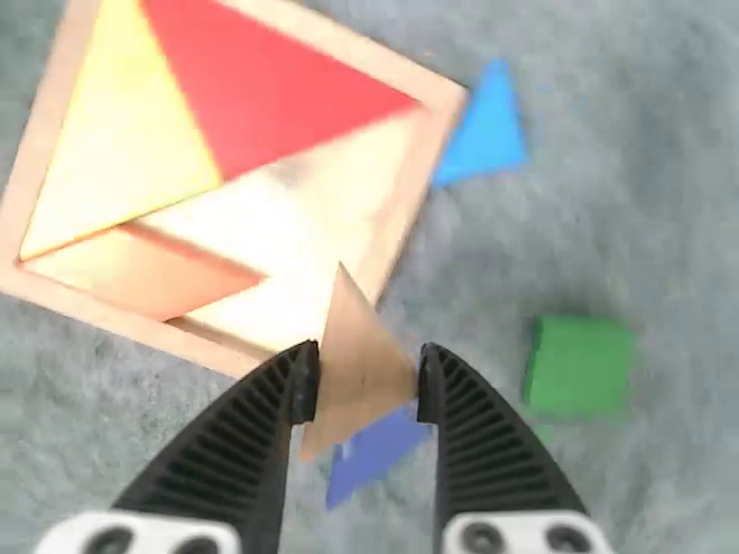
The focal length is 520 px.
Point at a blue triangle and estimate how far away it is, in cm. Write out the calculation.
Position in the image: (486, 144)
Endpoints: (460, 120), (524, 150)
Apparent span = sqrt((524 - 460)**2 + (150 - 120)**2) = 71 px
Real span ~ 2.4 cm
Distance from the camera = focal length * real span / apparent span = 520 * 2.4 / 71 = 17.6 cm
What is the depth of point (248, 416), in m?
0.099
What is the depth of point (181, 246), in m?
0.175
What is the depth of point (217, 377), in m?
0.192
